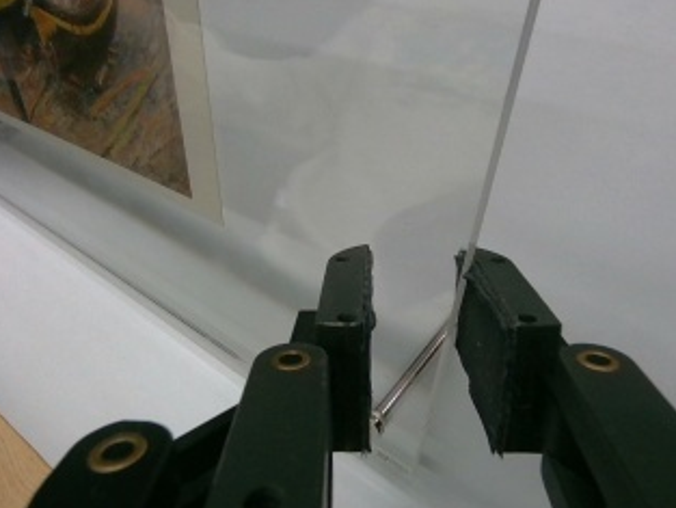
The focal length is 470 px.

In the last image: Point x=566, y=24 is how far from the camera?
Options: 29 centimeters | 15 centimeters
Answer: 29 centimeters
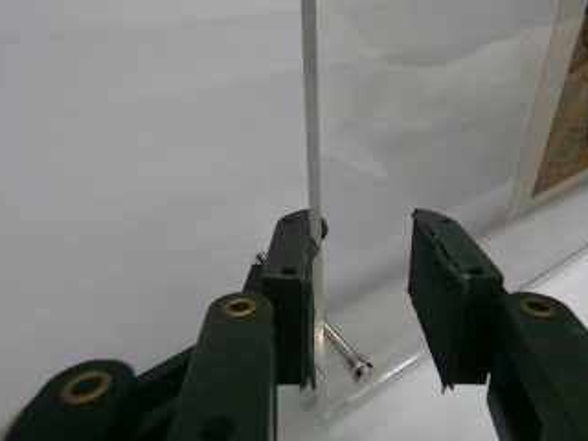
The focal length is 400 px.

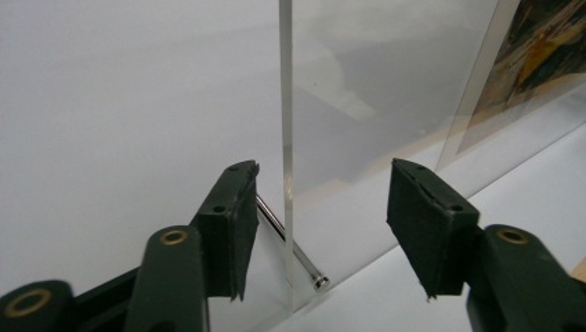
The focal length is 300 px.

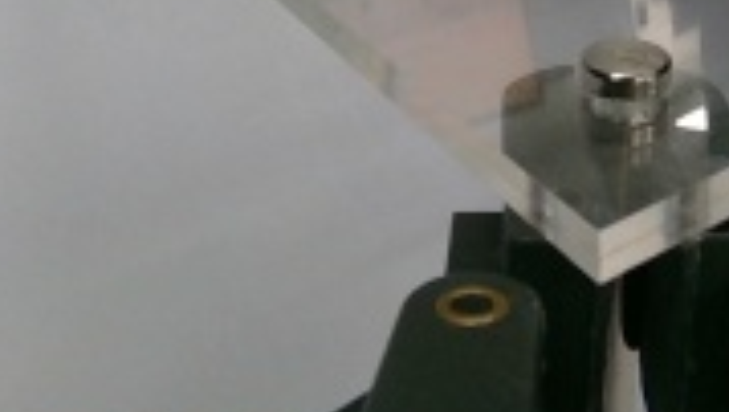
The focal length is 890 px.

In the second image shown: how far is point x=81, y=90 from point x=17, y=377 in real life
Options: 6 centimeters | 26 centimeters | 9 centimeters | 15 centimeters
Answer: 15 centimeters
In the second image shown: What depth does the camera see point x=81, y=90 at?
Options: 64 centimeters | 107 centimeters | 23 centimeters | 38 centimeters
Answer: 23 centimeters
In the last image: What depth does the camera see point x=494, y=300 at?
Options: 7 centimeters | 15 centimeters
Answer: 7 centimeters
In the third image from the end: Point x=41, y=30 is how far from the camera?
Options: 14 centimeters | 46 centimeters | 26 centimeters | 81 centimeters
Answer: 26 centimeters
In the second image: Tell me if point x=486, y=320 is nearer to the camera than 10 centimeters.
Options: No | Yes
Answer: Yes
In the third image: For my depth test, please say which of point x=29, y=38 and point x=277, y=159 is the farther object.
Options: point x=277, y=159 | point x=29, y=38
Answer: point x=29, y=38
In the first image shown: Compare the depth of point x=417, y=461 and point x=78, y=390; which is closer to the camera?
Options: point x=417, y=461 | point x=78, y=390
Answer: point x=417, y=461
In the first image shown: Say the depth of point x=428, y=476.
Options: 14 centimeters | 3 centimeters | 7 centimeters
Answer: 14 centimeters
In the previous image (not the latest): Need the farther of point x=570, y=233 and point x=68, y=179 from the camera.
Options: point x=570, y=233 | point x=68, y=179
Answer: point x=570, y=233
